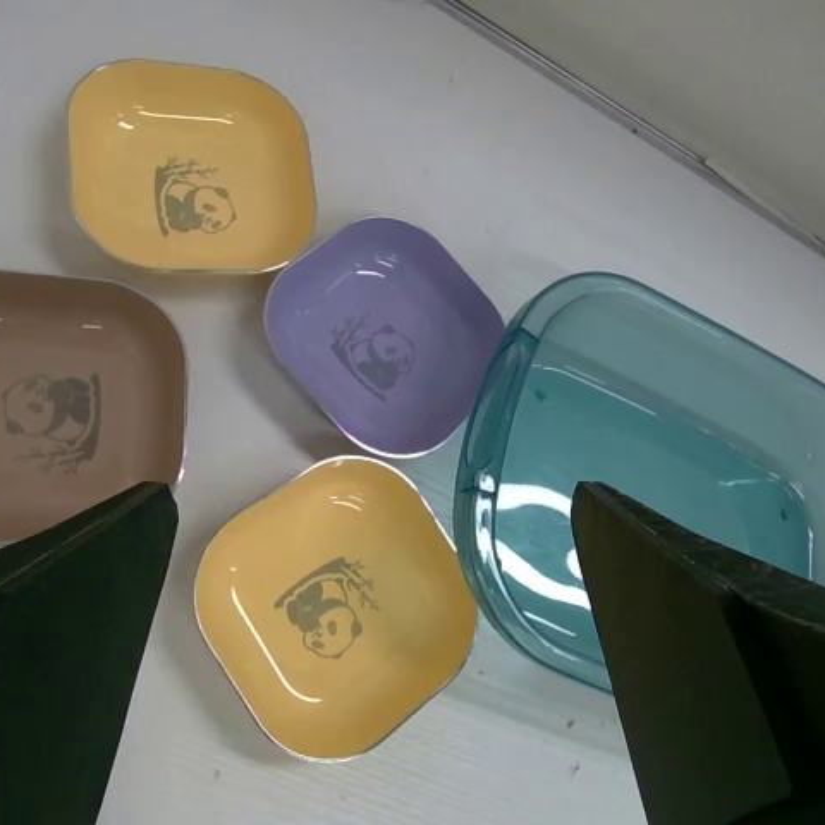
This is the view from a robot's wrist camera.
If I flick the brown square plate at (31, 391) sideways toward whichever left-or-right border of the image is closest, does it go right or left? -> Left.
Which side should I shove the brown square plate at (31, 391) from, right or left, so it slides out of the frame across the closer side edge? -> Right.
